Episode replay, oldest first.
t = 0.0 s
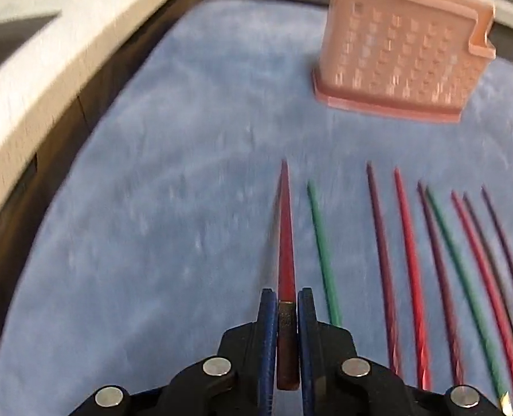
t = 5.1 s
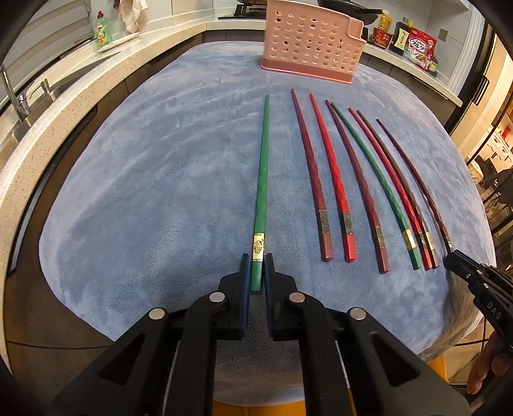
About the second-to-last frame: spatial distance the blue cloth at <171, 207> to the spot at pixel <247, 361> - 216 mm
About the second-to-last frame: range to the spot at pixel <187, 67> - 397 mm
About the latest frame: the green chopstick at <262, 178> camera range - 164 mm
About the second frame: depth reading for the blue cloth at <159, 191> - 151 mm
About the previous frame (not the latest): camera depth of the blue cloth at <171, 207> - 279 mm
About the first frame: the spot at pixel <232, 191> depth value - 291 mm
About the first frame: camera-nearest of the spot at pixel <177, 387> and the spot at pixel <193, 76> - the spot at pixel <177, 387>
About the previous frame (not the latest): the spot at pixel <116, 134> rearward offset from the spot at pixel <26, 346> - 122 mm
